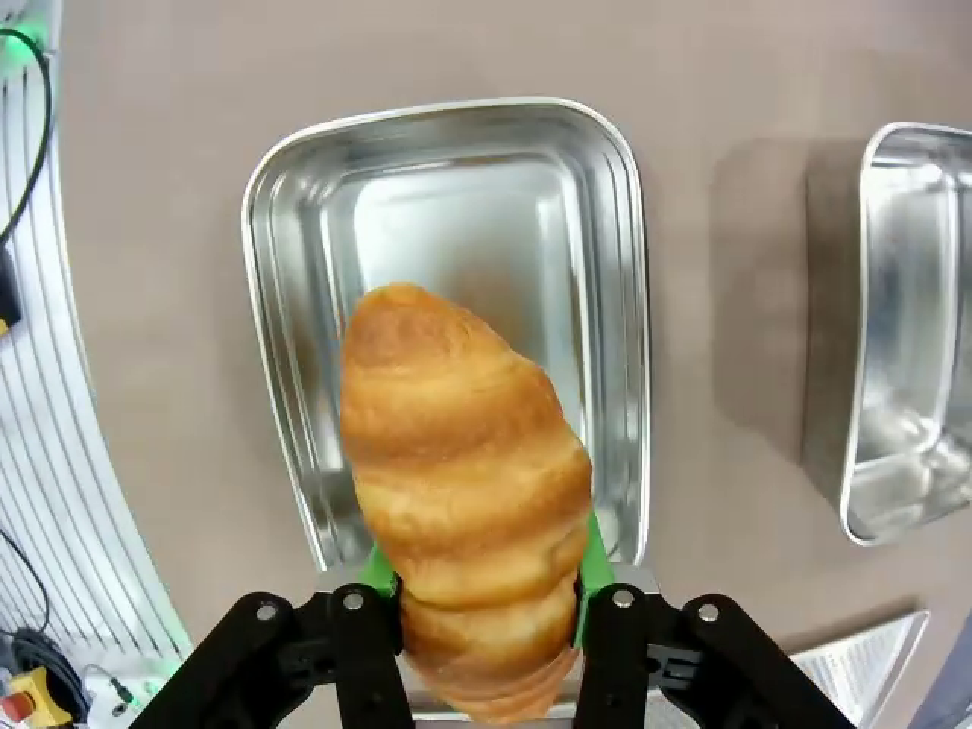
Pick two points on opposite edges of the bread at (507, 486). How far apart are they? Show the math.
Actual size: about 4.8 cm
Endpoints: (371, 530), (588, 461)
Size in pixels = sqrt((588 - 371)^2 + (530 - 461)^2) = 228 px
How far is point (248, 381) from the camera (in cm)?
23.6
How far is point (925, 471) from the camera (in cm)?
23.0
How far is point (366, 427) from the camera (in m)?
0.106
